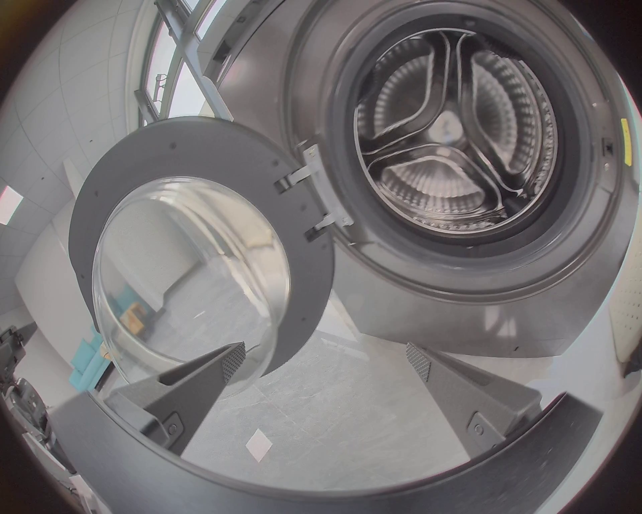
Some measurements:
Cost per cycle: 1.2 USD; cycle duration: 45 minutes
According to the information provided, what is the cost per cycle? 1.2 USD
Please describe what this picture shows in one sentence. A wide-angle view shows a grey front-loading washing machine with its round door open and its metal drum empty, with two gripper fingers in the foreground and a pale floor below.
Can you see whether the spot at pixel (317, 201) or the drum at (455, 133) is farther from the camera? The drum at (455, 133).
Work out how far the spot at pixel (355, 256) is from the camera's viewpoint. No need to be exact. 309 millimeters.
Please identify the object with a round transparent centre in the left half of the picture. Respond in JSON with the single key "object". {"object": "open washing machine door"}
